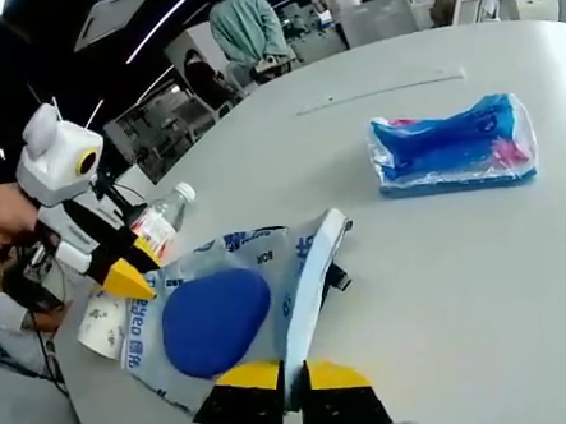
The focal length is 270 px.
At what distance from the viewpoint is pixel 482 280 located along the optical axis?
0.112 m

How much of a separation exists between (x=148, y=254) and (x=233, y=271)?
128 mm

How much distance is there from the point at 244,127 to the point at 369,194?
1.562ft

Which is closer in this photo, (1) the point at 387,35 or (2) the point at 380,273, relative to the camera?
(2) the point at 380,273

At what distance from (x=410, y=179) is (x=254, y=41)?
66.26 inches

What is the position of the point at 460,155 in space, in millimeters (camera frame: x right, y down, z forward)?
(136, -48, 173)

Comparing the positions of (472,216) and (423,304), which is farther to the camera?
(472,216)

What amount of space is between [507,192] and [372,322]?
132 mm

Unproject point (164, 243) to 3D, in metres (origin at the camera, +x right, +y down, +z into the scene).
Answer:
(-0.159, 0.039, 0.333)

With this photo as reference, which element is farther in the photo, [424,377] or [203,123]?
[203,123]

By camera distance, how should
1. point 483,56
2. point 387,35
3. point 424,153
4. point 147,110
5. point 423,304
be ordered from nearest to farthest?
1. point 423,304
2. point 424,153
3. point 483,56
4. point 387,35
5. point 147,110

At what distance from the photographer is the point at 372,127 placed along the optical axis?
21.8 cm

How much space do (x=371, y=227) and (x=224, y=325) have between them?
12.0 cm

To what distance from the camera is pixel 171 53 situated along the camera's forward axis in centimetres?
457.8

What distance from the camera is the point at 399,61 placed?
18.47 inches

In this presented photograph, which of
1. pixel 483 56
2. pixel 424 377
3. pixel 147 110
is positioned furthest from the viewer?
pixel 147 110

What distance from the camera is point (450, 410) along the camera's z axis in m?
0.076

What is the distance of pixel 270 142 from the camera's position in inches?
17.12

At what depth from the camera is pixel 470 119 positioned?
0.166 metres

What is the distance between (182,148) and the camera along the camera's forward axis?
405.5 cm

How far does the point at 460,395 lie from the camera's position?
7.8 cm

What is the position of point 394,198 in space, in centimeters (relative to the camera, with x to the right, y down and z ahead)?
(8.5, -1.2, 19.5)

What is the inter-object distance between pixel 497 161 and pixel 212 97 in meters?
3.304
